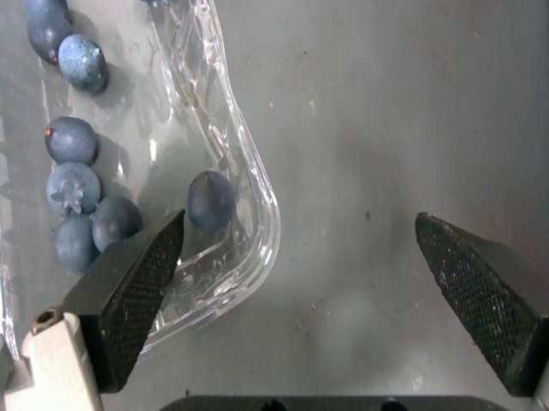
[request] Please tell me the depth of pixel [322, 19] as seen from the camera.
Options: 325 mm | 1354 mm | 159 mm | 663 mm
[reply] 159 mm
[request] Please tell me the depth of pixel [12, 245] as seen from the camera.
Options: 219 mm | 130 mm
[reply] 130 mm
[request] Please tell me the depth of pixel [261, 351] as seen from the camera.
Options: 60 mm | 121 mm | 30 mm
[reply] 121 mm
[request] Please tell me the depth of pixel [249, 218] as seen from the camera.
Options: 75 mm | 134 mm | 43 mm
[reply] 134 mm
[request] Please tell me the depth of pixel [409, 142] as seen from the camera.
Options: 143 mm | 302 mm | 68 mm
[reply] 143 mm
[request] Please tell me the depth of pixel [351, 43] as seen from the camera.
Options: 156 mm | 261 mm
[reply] 156 mm
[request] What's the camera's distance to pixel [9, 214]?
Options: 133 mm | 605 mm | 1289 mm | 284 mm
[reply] 133 mm
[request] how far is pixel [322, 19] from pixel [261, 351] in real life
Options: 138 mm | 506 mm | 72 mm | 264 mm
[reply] 138 mm
